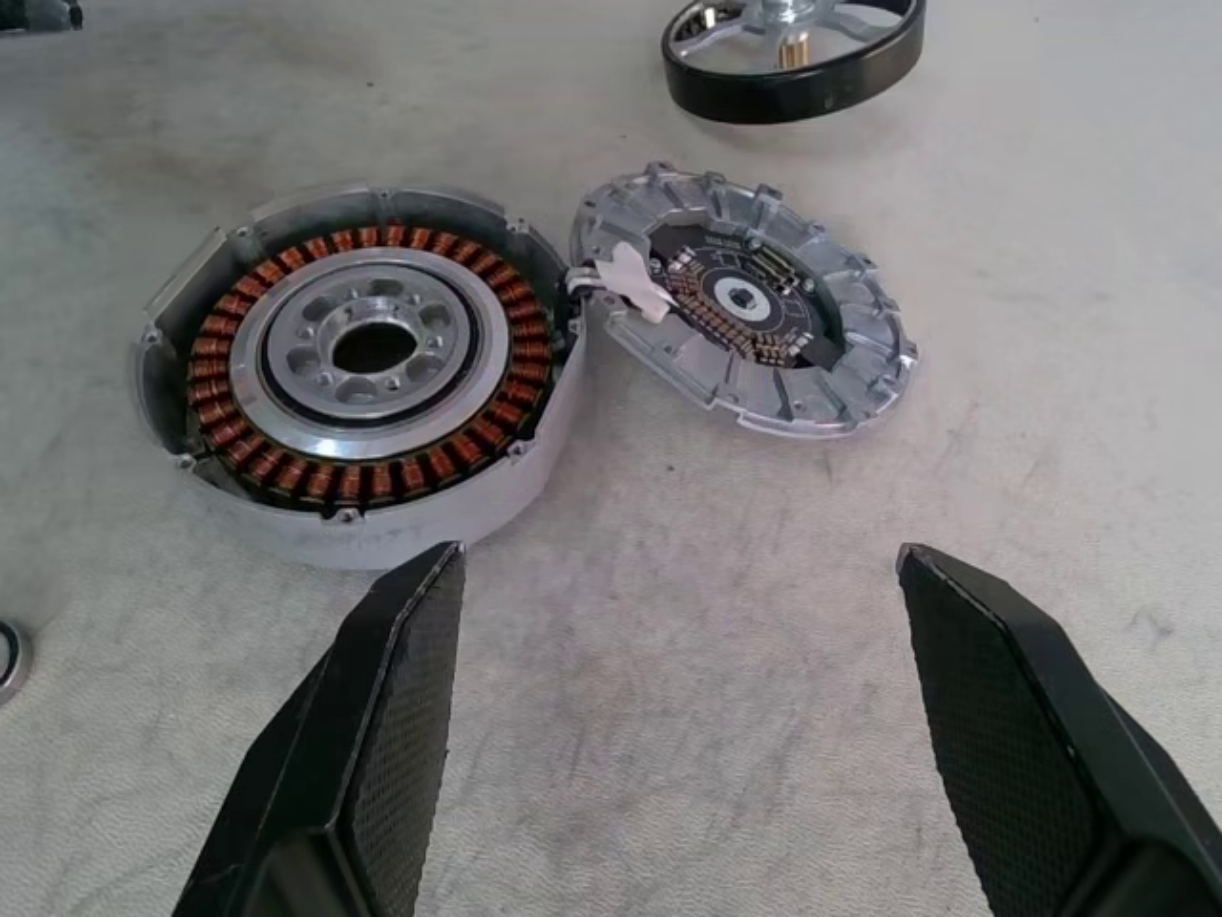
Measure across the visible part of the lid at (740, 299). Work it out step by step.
Actual span ≈ 8.9 cm
Edges: (595, 192), (888, 409)
Span in pixels = √((888 − 595)² + (409 − 192)²) = 365 px
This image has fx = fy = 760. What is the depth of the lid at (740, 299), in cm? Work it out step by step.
Depth = focal length × actual span / span in pixels = 760 × 8.9 / 365 = 18.5 cm
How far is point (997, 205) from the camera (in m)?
0.24
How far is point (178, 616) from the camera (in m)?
0.15
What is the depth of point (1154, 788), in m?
0.06
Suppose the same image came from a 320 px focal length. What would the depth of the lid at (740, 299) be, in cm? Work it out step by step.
Depth = focal length × actual span / span in pixels = 320 × 8.9 / 365 = 7.8 cm
